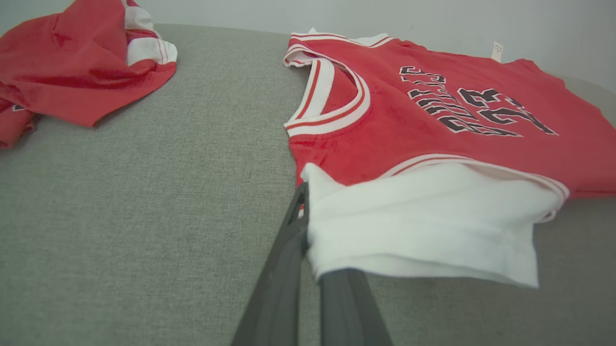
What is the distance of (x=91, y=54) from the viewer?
7.44 inches

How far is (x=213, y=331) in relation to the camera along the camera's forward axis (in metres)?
0.122

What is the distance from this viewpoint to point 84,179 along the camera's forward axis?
158 mm

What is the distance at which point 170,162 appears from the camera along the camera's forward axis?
172 mm

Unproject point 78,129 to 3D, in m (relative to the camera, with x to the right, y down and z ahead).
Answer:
(-0.183, -0.028, 0.183)

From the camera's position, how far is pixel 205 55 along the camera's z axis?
0.277 m

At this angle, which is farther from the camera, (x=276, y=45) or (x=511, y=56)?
(x=511, y=56)

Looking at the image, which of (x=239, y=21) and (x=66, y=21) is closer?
(x=66, y=21)

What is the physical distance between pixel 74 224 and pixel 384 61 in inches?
12.92

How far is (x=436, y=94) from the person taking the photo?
0.252 m

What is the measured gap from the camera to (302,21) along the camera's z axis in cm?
51.3

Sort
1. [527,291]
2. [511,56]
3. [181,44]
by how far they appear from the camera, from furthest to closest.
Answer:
1. [511,56]
2. [181,44]
3. [527,291]

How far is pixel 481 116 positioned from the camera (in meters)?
0.235

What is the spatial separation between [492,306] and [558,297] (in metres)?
0.054

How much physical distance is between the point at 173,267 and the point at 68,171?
10.9 centimetres

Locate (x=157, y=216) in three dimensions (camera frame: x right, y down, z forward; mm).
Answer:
(-95, 33, 150)

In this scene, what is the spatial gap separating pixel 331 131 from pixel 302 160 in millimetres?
34

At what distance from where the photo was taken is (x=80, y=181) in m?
0.157

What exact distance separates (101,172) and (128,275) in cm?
7.9

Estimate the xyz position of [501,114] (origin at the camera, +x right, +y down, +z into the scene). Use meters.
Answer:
(0.210, -0.054, 0.246)

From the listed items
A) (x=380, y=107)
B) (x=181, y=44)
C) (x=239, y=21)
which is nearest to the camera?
(x=380, y=107)

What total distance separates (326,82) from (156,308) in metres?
0.210

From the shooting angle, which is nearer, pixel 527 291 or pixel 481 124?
pixel 527 291
